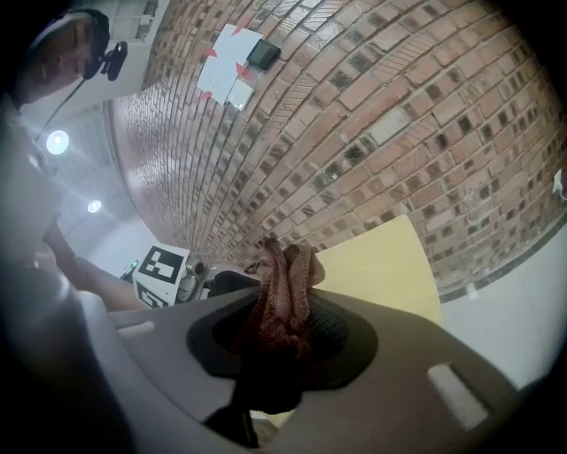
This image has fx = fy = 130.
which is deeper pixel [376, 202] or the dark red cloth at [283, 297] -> pixel [376, 202]
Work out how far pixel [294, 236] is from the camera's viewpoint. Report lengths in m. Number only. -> 0.646
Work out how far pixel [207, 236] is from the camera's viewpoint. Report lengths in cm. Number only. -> 114.7
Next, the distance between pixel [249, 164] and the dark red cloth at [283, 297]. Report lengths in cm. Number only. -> 54.4
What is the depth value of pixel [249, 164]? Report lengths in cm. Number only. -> 52.2
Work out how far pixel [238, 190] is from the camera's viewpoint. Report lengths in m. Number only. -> 0.634
